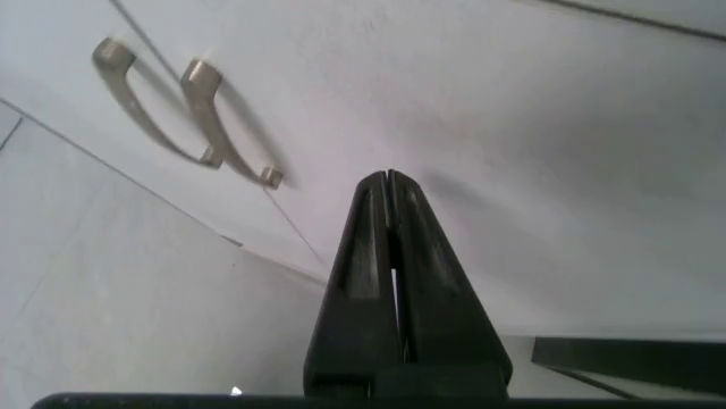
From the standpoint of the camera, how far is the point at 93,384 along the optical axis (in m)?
0.87

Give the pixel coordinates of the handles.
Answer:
(211,118)

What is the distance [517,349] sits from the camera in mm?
848

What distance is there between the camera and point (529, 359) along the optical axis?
844mm
